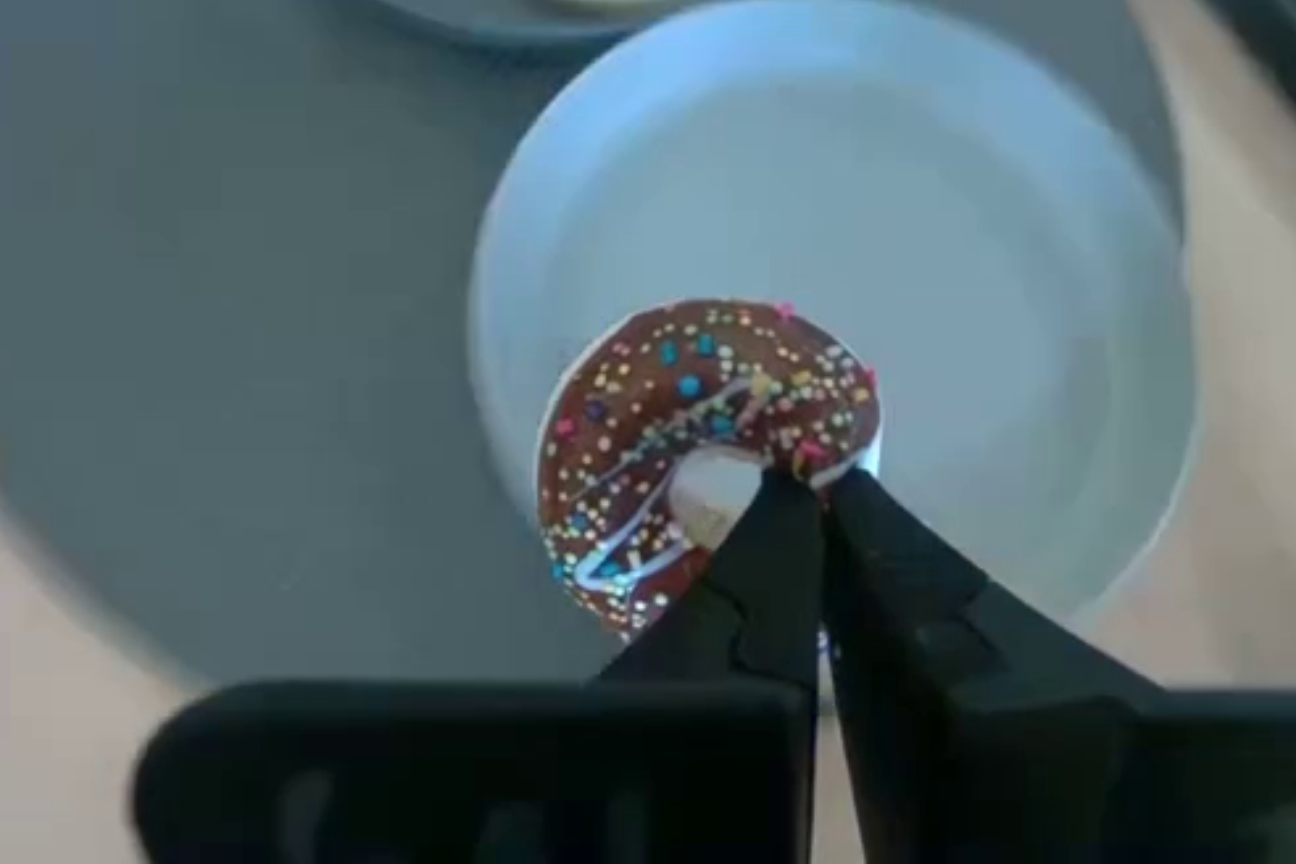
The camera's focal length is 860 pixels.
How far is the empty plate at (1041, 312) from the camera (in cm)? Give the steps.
True size ≈ 19.4 cm
Edge pixels: (486, 219), (1191, 346)
Size in the image = √((1191 - 486)² + (346 - 219)²) = 716 px
Depth = focal length × true size / size in the image = 860 × 19.4 / 716 = 23.3 cm
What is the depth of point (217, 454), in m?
0.214
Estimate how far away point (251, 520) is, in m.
0.211
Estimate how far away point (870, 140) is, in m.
0.261
